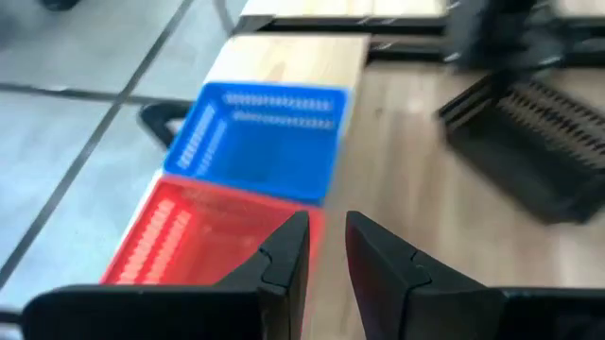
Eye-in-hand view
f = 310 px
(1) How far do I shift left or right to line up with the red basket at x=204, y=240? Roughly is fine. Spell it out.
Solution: Left by one hundred eight millimetres.
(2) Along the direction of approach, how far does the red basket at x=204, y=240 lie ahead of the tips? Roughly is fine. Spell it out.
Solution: One hundred sixty-one millimetres.
